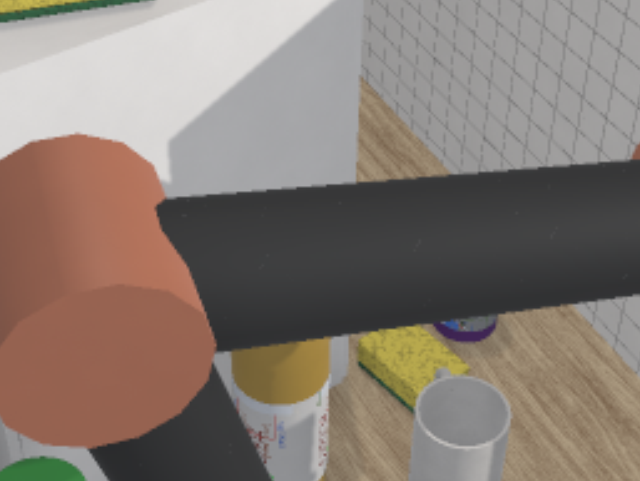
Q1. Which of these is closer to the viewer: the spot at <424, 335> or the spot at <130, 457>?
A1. the spot at <130, 457>

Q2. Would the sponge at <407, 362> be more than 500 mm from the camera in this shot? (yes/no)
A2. yes

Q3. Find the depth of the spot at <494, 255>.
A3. approx. 649 mm

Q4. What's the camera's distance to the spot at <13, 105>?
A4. approx. 795 mm

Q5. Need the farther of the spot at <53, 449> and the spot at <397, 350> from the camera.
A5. the spot at <397, 350>

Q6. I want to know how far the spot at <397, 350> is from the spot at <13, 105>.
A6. approx. 502 mm

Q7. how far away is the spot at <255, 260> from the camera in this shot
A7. approx. 599 mm

